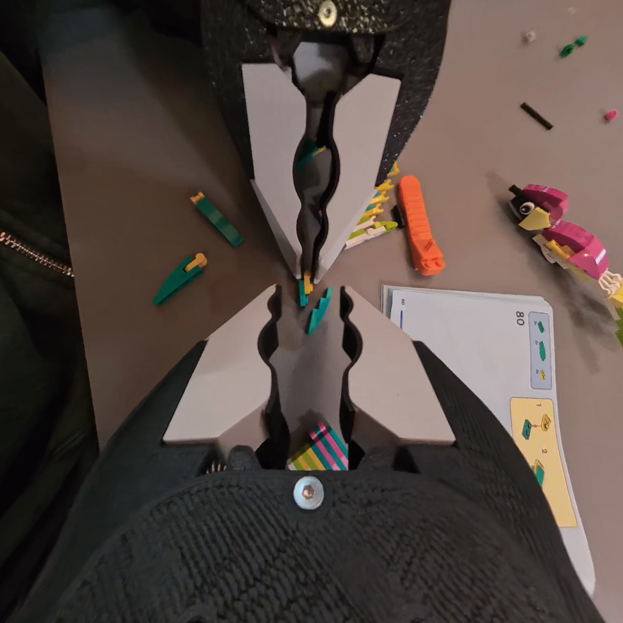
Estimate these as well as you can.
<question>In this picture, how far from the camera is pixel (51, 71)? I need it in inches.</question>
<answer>6.4 inches or so.</answer>
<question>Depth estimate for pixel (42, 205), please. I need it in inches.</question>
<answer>The camera is 6.2 inches from pixel (42, 205).</answer>
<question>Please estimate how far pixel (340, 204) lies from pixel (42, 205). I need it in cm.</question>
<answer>They're about 17.8 centimeters apart.</answer>
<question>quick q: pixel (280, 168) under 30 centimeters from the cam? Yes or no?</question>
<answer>yes</answer>
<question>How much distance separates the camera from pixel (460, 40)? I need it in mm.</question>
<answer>218 millimeters, roughly.</answer>
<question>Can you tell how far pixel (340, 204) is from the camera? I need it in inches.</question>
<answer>Pixel (340, 204) sits about 5.1 inches away.</answer>
